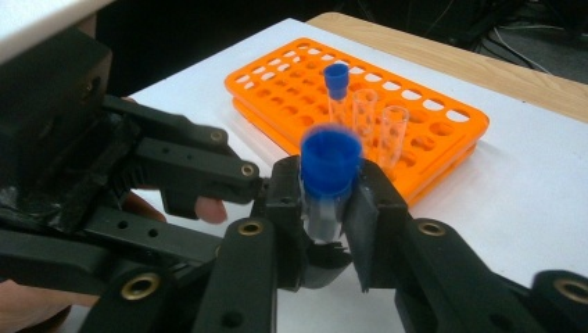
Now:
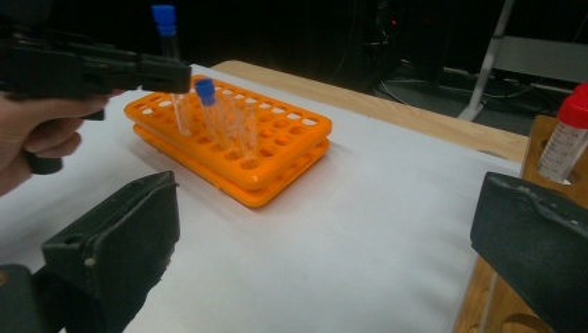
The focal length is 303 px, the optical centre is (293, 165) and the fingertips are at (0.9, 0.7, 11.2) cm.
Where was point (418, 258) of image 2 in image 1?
out of view
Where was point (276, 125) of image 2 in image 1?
[411, 118]
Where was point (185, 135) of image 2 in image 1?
[294, 122]
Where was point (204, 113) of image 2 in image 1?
[333, 106]
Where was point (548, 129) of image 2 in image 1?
out of view
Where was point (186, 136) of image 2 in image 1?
[295, 123]
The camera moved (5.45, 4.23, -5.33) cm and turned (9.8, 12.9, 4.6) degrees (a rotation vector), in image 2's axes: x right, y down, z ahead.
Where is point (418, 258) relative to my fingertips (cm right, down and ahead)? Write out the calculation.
Match in image 1: out of view, so can't triangulate
Depth by eye ~ 24.0 cm
Right of the camera = (x - centre x) * depth / focal length = (418 - 293) * 24.0 / 303 = 9.9 cm
Down from the camera = (y - centre y) * depth / focal length = (258 - 165) * 24.0 / 303 = 7.4 cm
From the fingertips = (right, down, depth) - fingertips = (9.9, 7.4, 24.0) - (0.9, 0.7, 11.2) = (9.0, 6.7, 12.8) cm
Between the fingers? no
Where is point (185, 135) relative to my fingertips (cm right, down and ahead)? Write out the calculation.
Match in image 1: (294, 122)
Lens distortion: small
Without the rotation = (294, 122) rotated by (-9.8, -12.9, -4.6) degrees = (223, 177)
Disparity in y = 177 - 135 = 42 px
Pixels from centre = 177 - 165 = 12 px
Depth = (focal length * move down - pixels from centre * move ahead) / disparity = (303 * 4.23 - 12 * (-5.33)) / 42 = (1281.69 - (-63.96)) / 42 = 1345.65 / 42 = 32.0 cm
Right of the camera = (x - centre x) * depth / focal length = (185 - 293) * 32.0 / 303 = -11.4 cm
Down from the camera = (y - centre y) * depth / focal length = (135 - 165) * 32.0 / 303 = -3.2 cm
From the fingertips = (right, down, depth) - fingertips = (-11.4, -3.2, 32.0) - (0.9, 0.7, 11.2) = (-12.3, -3.9, 20.8) cm
Between the fingers? no
